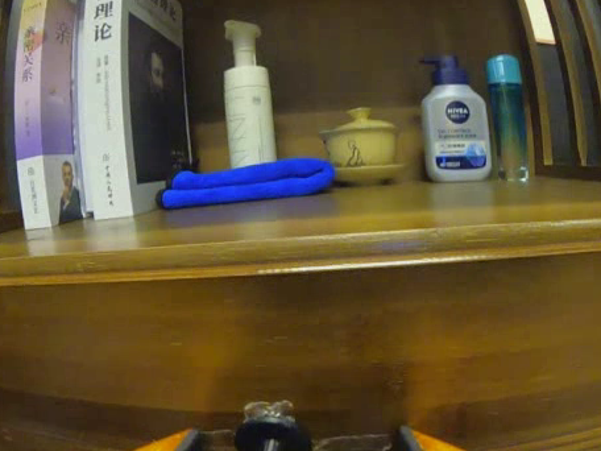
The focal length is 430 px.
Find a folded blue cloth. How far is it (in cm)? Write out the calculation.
Location: (245, 182)
Edges: (162, 191), (334, 173)
Apparent size = √((334 − 162)² + (191 − 173)²) = 173 px
Physical size ≈ 13.6 cm
Distance from the camera = focal length × physical size ÷ apparent size = 430 × 13.6 ÷ 173 = 33.8 cm
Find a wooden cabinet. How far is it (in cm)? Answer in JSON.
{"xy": [8, 356], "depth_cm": 15.1}
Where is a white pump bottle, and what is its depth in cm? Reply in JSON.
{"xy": [249, 99], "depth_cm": 36.5}
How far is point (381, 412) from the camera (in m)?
0.140
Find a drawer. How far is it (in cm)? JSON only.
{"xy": [509, 356], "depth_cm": 13.2}
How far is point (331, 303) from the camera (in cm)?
13.2
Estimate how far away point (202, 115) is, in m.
0.465
